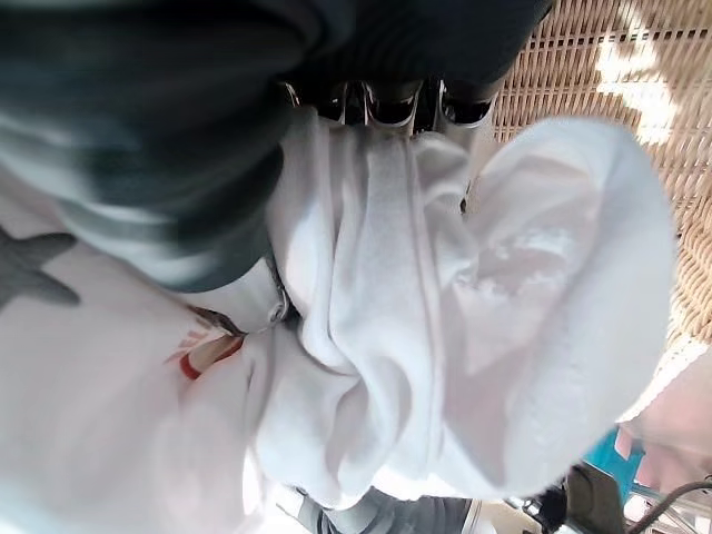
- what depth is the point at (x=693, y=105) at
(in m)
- Approximately 0.202 m
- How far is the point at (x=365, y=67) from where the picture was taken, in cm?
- Approximately 6.9 cm
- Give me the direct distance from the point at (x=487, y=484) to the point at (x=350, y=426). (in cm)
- Approximately 3.5 cm
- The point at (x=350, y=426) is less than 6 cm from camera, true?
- No
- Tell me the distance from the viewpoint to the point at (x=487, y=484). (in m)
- Approximately 0.083 m
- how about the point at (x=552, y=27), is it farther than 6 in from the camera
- Yes
